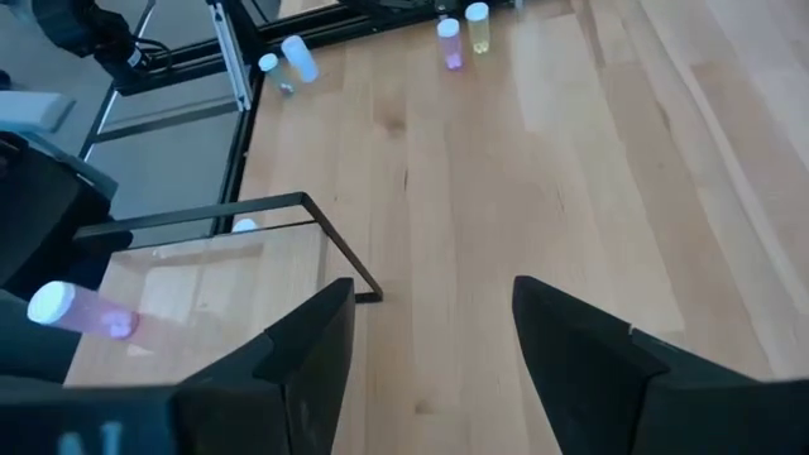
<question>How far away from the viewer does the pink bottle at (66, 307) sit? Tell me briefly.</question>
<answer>About 256 millimetres from the camera.</answer>
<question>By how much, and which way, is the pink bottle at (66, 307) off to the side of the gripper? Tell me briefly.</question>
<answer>Something like 226 millimetres left.</answer>
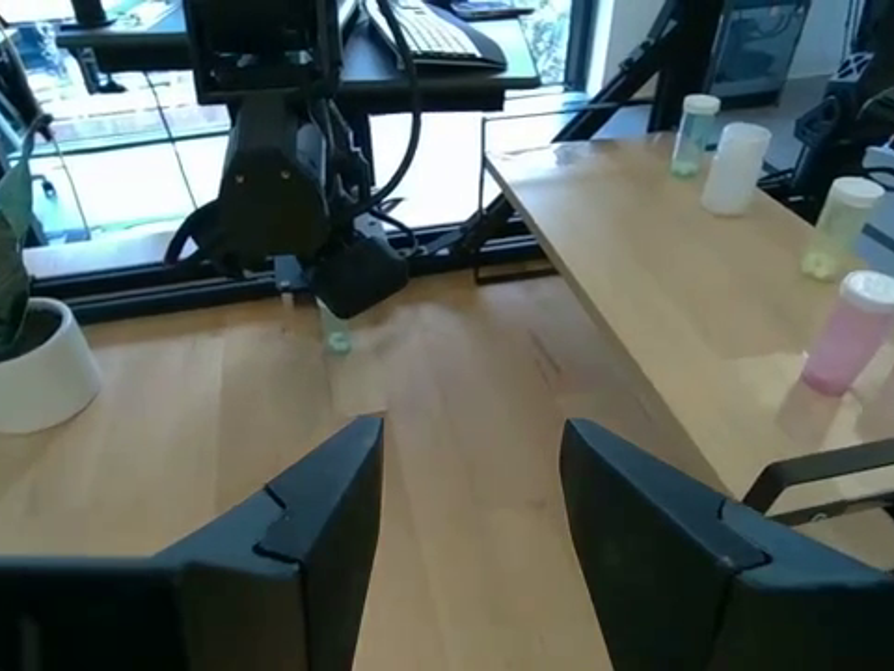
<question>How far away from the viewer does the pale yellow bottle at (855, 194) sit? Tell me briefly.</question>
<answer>About 354 millimetres from the camera.</answer>
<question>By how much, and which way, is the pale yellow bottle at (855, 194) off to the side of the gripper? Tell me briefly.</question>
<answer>Something like 247 millimetres right.</answer>
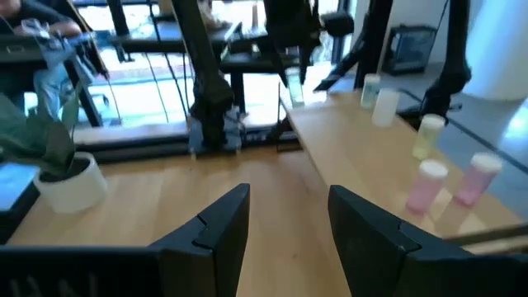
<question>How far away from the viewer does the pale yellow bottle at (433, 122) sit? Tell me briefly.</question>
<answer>About 357 millimetres from the camera.</answer>
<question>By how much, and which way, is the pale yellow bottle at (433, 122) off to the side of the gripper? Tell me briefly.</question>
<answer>Something like 214 millimetres right.</answer>
